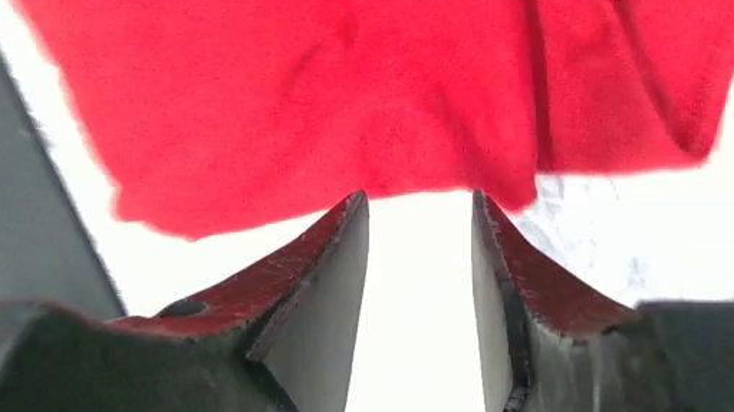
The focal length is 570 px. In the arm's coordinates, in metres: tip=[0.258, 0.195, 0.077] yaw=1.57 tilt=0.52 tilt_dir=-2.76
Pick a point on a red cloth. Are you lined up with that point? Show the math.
Red cloth: pixel (306, 0)
Going straight down, the gripper lands at: (456, 131)
Error right in the image ≈ -0.049 m
Error up in the image ≈ 0.045 m
Image right, in the arm's axes = (cos(yaw), sin(yaw)) = (cos(1.57), sin(1.57)) = (0.001, 1.000)
Image up, in the arm's axes = (-sin(yaw), cos(yaw)) = (-1.000, 0.001)
Move = error right × image right + error up × image up = -0.049 × (0.001, 1.000) + 0.045 × (-1.000, 0.001) = (-0.045, -0.049) m
Target = tip + move = (0.258, 0.195) + (-0.045, -0.049) = (0.213, 0.146) m
Length of the move = √((-0.045)² + (-0.049)²) = 0.067 m
Lined up (within 0.02 m)? 0.067 ≥ 0.02, so no
